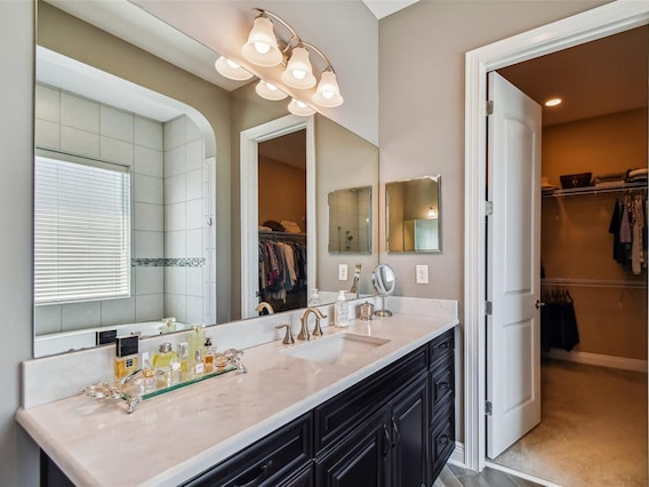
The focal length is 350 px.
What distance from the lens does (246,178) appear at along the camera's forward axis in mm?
1622

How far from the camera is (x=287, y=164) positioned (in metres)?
1.89

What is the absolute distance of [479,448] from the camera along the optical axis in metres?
2.02

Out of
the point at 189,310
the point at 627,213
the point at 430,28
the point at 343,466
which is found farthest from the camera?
the point at 627,213

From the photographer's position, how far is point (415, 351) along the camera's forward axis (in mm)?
1625

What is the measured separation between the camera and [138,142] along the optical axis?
123 cm

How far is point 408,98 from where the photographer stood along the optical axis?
92.1 inches

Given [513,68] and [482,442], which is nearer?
[482,442]

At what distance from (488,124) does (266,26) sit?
1.39 m

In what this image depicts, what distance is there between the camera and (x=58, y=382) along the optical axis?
971 millimetres

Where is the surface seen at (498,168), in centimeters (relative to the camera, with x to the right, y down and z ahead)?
(108, -46, 212)

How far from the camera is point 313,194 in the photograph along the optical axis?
2.06 meters

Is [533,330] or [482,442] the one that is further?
[533,330]

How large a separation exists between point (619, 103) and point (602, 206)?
108 cm

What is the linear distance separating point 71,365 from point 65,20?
1.01m

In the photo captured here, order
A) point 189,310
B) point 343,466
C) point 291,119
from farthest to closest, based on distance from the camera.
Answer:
1. point 291,119
2. point 189,310
3. point 343,466

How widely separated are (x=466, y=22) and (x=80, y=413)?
103 inches

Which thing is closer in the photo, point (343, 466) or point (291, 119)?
point (343, 466)

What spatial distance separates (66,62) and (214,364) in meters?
1.04

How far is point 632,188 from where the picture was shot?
11.5 feet

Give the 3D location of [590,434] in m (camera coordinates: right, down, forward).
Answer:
(1.85, 1.33, 2.37)

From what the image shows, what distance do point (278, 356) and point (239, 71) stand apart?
4.04ft

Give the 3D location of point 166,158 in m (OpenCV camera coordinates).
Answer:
(-0.59, -0.32, 1.31)
